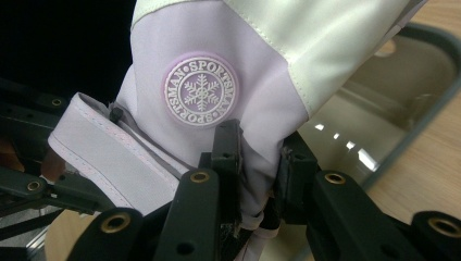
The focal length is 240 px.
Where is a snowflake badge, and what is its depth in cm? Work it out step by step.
Position in the image: (200, 83)
Opposite edges: (164, 89), (236, 89)
Size in the image = 236 − 164 = 72 px
Real size ≈ 2.6 cm
Depth = focal length × real size ÷ size in the image = 240 × 2.6 ÷ 72 = 8.7 cm
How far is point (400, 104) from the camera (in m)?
0.233
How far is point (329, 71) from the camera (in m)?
0.072
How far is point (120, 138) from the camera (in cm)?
9.3
